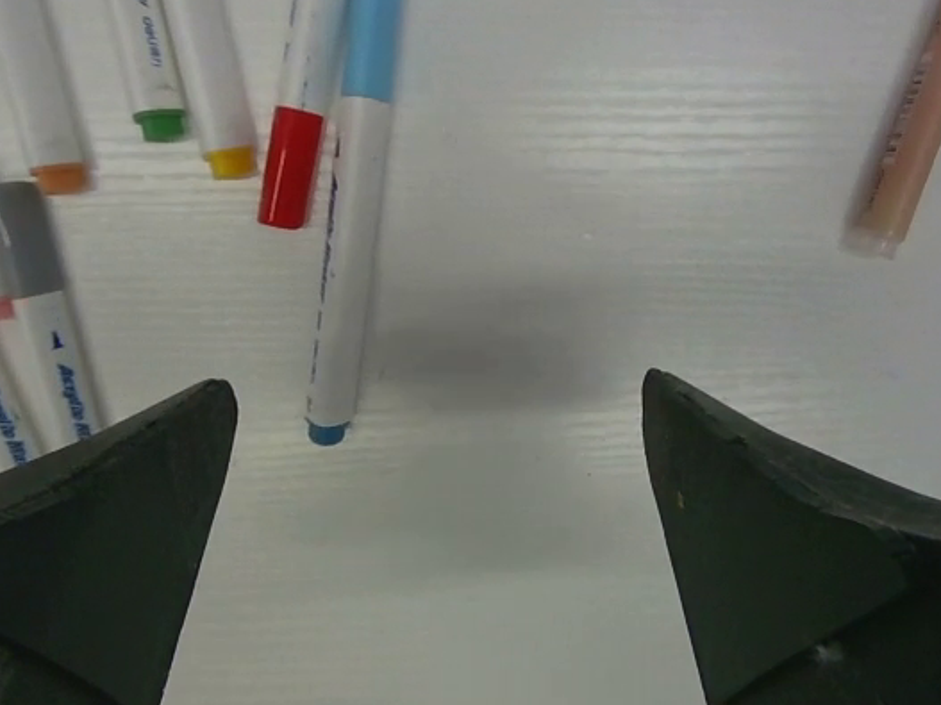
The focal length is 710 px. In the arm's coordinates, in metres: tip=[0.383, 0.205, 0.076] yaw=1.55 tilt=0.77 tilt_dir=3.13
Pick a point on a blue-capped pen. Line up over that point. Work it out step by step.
Blue-capped pen: at (347, 229)
Where the gripper would land: (444, 355)
Gap right in the picture ≈ -0.025 m
Gap up in the picture ≈ 0.034 m
Picture right, in the arm's axes = (cos(yaw), sin(yaw)) = (cos(1.55), sin(1.55)) = (0.021, 1.000)
Picture up, in the arm's axes = (-sin(yaw), cos(yaw)) = (-1.000, 0.021)
Move = gap right × picture right + gap up × picture up = -0.025 × (0.021, 1.000) + 0.034 × (-1.000, 0.021) = (-0.035, -0.024) m
Target = tip + move = (0.383, 0.205) + (-0.035, -0.024) = (0.348, 0.181) m
Distance to move = √((-0.035)² + (-0.024)²) = 0.042 m
Lined up before the move (within 0.02 m)? 0.042 ≥ 0.02, so no
